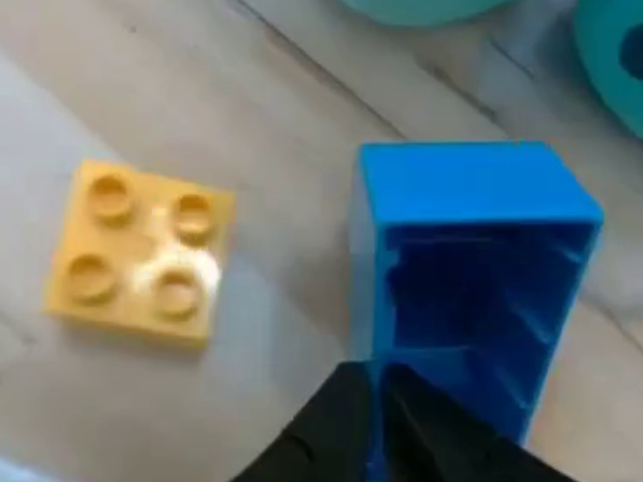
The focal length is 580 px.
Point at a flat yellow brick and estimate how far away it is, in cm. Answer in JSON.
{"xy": [142, 251], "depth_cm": 11.1}
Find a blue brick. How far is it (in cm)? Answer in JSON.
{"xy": [474, 260], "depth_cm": 12.5}
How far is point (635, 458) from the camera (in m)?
0.150
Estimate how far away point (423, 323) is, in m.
0.130
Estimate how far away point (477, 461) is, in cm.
6.8
